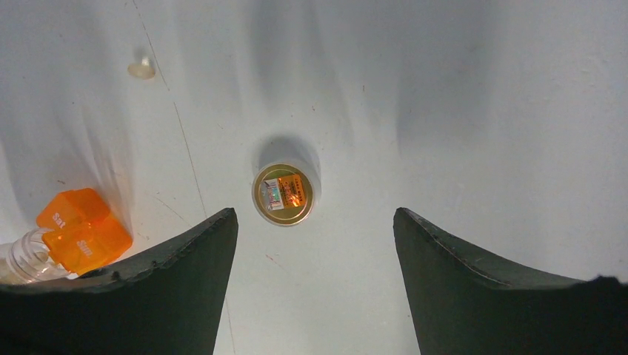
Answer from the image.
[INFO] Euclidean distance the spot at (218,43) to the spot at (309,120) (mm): 74
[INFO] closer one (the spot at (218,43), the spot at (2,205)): spot at (218,43)
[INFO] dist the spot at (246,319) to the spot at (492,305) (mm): 193
